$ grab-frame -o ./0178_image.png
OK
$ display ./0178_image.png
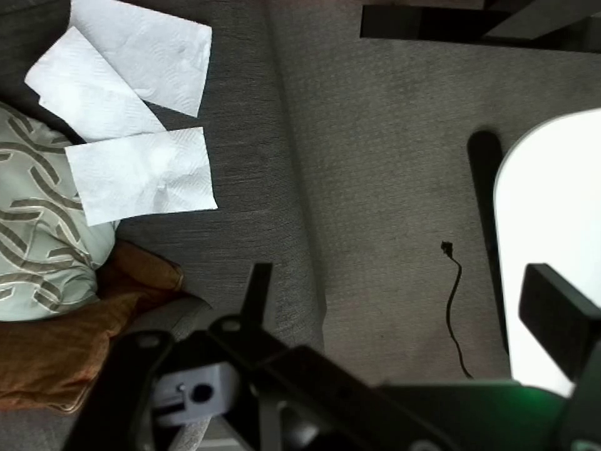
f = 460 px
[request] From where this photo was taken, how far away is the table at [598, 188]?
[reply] 46.0 centimetres or so.
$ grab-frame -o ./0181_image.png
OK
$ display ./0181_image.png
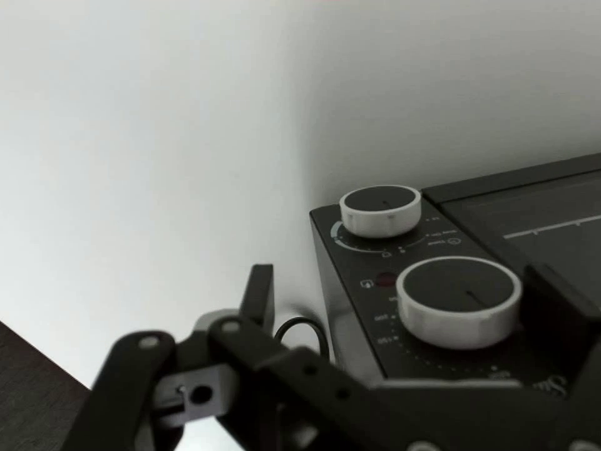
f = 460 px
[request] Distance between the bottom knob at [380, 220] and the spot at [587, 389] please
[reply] Best guess: 14.3 centimetres.
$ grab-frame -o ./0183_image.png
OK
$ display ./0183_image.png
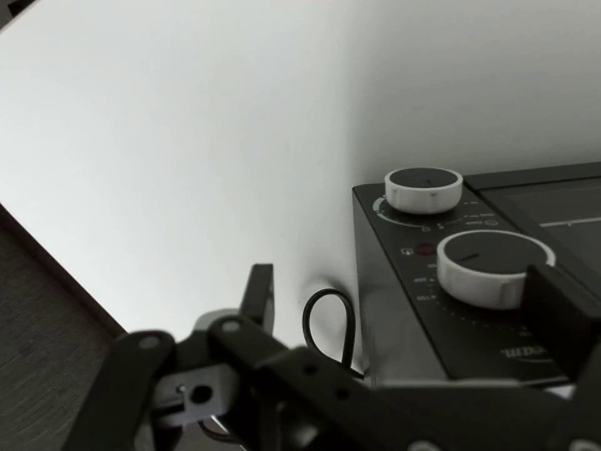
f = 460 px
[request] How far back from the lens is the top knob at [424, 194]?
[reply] Estimated at 23.7 centimetres.
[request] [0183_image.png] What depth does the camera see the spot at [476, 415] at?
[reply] Approximately 8.6 centimetres.
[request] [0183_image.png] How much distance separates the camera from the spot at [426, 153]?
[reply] It's about 32.4 centimetres away.
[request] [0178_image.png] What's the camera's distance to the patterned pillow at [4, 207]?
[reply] Maybe 82.0 centimetres.
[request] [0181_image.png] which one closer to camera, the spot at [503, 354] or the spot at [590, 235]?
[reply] The spot at [503, 354] is nearer the lens.
